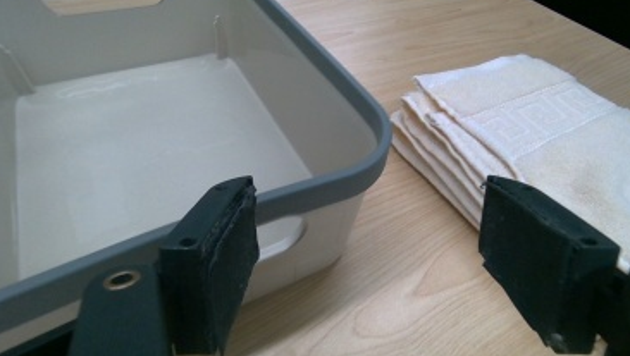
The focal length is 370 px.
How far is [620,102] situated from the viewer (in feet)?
1.184

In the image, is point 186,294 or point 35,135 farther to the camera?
point 35,135

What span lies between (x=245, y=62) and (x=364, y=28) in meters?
0.171

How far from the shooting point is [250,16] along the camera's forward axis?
0.941 feet

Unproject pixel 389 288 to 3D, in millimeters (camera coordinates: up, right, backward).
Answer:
(-63, 43, -213)

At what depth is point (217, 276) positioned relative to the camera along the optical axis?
0.241 ft

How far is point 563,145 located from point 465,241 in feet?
0.311

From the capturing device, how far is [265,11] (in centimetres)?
26.0

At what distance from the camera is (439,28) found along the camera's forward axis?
44.4cm

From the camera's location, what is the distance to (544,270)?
7.4 cm

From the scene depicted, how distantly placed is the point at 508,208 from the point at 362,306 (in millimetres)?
136

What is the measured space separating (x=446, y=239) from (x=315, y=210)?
119mm

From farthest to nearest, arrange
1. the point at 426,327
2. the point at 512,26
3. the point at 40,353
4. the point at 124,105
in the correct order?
1. the point at 512,26
2. the point at 124,105
3. the point at 426,327
4. the point at 40,353

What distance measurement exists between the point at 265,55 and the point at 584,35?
0.433 meters

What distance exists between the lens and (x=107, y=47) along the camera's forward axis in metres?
0.317

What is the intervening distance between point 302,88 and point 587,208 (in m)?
0.184

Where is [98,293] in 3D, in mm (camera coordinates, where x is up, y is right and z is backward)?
(-19, -36, -64)

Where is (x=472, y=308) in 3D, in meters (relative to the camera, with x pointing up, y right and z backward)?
(-0.074, 0.089, -0.206)

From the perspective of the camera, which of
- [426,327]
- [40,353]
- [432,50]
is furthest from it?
[432,50]

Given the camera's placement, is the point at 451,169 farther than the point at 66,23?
No

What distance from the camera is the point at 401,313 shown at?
0.666 feet

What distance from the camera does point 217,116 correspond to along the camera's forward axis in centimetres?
30.2

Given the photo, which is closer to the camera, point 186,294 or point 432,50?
point 186,294
